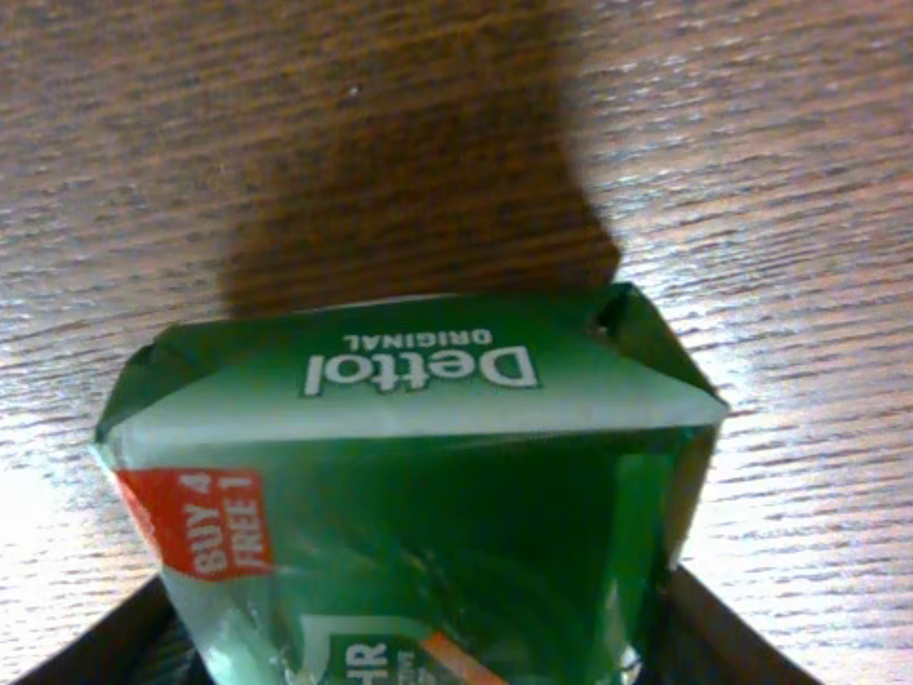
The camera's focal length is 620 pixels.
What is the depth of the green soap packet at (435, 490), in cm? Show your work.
Actual size: about 5.0 cm
Opposite edges: (126, 501), (700, 481)
Size in the image = sqrt((700 - 126)^2 + (501 - 481)^2) = 574 px
Depth = focal length * actual size / size in the image = 620 * 5.0 / 574 = 5.4 cm
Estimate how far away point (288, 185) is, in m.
0.07
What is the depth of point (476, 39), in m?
0.06
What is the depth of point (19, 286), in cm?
7.3
